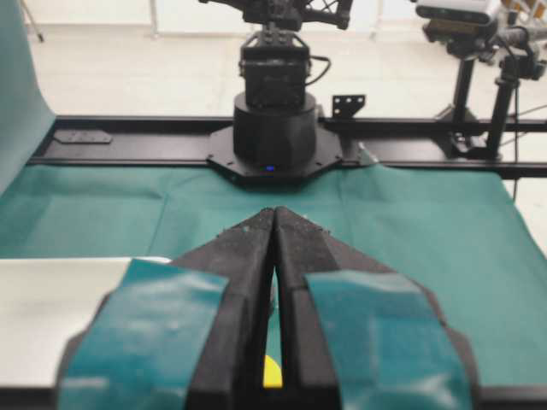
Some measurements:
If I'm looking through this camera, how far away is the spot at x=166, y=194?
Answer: The depth is 2.4 ft.
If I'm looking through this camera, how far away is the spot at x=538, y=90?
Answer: The depth is 9.9 ft.
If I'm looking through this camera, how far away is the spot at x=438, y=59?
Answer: The depth is 12.2 ft.
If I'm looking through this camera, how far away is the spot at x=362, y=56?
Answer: The depth is 12.4 ft.
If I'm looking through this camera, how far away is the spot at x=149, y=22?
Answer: The depth is 14.2 ft.
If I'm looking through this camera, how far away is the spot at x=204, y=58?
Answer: The depth is 12.3 ft.
